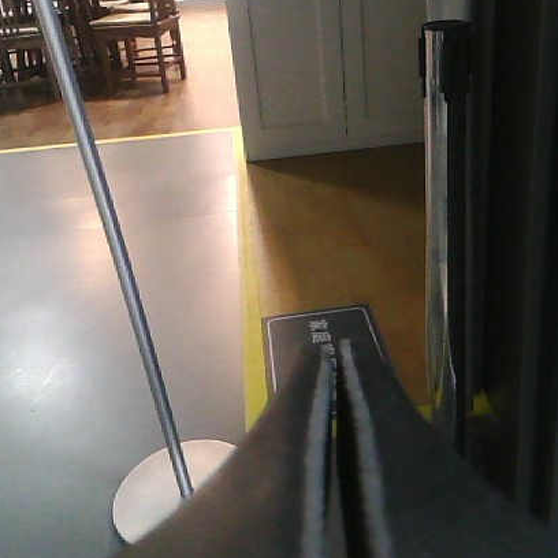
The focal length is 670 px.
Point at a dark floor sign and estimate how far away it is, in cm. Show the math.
Location: (317, 327)
Edges: (269, 355), (375, 324)
Span in the image = √((375 − 269)² + (355 − 324)²) = 110 px
Actual span ≈ 28.8 cm
Distance = focal length × actual span ÷ span in the image = 670 × 28.8 ÷ 110 = 175.4 cm
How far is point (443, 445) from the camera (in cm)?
8.3
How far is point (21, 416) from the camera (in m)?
1.55
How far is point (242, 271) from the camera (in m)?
2.11
